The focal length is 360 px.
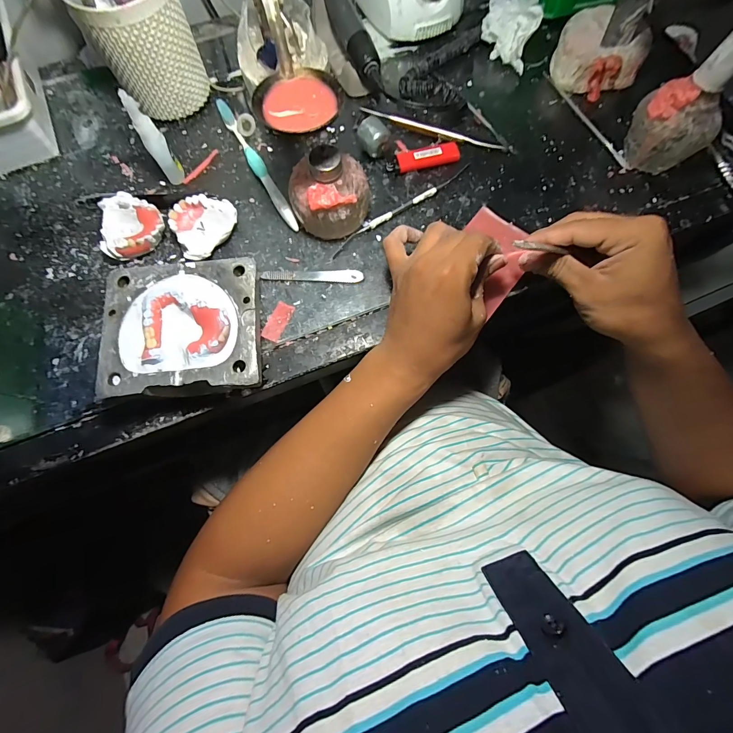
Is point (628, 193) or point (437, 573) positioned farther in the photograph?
point (628, 193)

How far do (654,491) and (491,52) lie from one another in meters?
0.50

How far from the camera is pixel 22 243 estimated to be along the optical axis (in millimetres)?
367

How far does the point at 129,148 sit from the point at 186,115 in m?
0.07

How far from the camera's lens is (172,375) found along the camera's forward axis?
0.29m

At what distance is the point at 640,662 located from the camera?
0.495 feet

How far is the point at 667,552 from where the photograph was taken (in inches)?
7.72

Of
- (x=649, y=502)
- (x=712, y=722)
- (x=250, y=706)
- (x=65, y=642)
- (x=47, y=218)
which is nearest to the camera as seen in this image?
(x=712, y=722)

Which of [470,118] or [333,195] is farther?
[470,118]

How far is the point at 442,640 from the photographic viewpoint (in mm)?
180

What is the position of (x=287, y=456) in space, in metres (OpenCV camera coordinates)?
(-0.065, 0.075, 0.299)

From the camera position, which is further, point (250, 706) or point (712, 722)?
point (250, 706)

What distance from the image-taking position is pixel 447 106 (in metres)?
0.41

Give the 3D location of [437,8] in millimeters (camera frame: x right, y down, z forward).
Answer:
(81, -410, 413)

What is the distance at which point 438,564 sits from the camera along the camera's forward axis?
0.746 ft

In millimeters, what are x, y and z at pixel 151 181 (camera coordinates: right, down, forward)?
(-232, -200, 390)

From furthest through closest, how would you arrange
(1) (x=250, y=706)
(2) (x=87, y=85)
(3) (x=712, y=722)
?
(2) (x=87, y=85) > (1) (x=250, y=706) > (3) (x=712, y=722)

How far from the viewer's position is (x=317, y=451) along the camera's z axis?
295 mm

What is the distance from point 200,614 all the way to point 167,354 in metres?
0.20

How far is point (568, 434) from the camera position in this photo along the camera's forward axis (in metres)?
0.88

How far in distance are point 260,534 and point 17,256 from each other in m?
0.37

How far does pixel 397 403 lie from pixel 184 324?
0.634 feet

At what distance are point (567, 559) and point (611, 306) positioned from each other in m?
0.18
